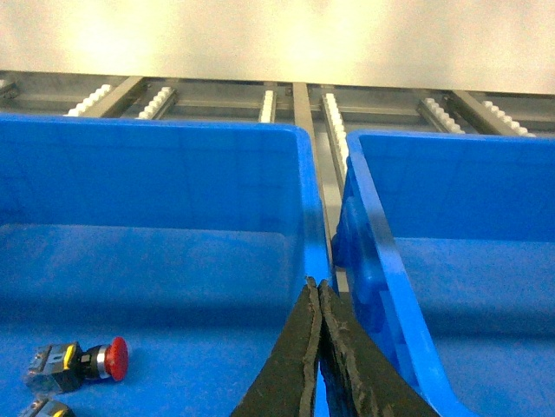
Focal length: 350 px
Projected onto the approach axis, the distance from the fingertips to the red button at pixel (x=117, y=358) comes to 13 centimeters.
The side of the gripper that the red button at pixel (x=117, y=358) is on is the left.
